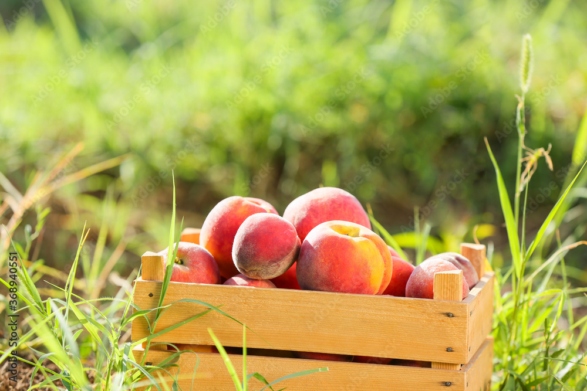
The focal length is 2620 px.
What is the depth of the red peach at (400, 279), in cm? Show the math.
Edge pixels: (403, 259), (394, 296)
True size ≈ 3.0 cm
Apparent size = √((403 - 394)² + (296 - 259)²) = 38 px
Depth = focal length × true size / apparent size = 2620 × 3.0 / 38 = 206.8 cm
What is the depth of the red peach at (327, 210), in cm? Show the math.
Edge pixels: (282, 216), (360, 203)
True size ≈ 6.4 cm
Apparent size = √((360 - 282)² + (216 - 203)²) = 79 px
Depth = focal length × true size / apparent size = 2620 × 6.4 / 79 = 212.3 cm
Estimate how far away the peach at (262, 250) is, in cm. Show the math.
Edge pixels: (232, 246), (300, 246)
True size ≈ 5.4 cm
Apparent size = 300 - 232 = 68 px
Depth = focal length × true size / apparent size = 2620 × 5.4 / 68 = 208.1 cm
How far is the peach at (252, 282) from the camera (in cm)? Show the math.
Edge pixels: (224, 282), (275, 285)
True size ≈ 4.1 cm
Apparent size = √((275 - 224)² + (285 - 282)²) = 51 px
Depth = focal length × true size / apparent size = 2620 × 4.1 / 51 = 210.6 cm
